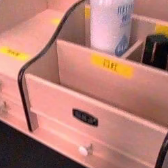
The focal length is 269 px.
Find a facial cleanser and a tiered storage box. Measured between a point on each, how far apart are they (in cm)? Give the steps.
Facial cleanser: at (111, 6), depth: about 25.6 cm
Tiered storage box: at (121, 115), depth: about 23.5 cm
Difference across the image: about 10.5 cm
Depth difference = 25.6 - 23.5 = 2.1 cm
Total distance = sqrt(difference across the image^2 + depth difference^2) = sqrt(10.5^2 + 2.1^2) = 10.7 cm
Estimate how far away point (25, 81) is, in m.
0.290
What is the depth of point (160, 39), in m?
0.265
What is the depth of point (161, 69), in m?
0.280
